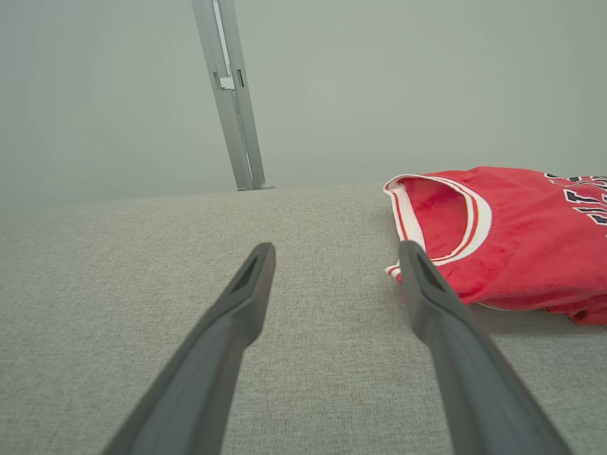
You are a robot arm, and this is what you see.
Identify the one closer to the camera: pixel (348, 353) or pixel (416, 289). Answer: Pixel (416, 289) is closer.
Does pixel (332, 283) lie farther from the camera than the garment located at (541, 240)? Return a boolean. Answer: true
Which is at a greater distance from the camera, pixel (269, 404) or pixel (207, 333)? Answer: Pixel (269, 404), it's more distant.
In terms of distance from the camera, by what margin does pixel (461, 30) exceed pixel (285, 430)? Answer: Looks like 40.3 cm.
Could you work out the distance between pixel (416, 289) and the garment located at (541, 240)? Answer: About 17.1 cm, straight-line.
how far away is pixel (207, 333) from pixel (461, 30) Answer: Looks like 73.4 cm.
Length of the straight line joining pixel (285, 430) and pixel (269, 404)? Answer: 1.8 cm or so.
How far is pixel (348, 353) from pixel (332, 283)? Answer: They're about 6.8 cm apart.
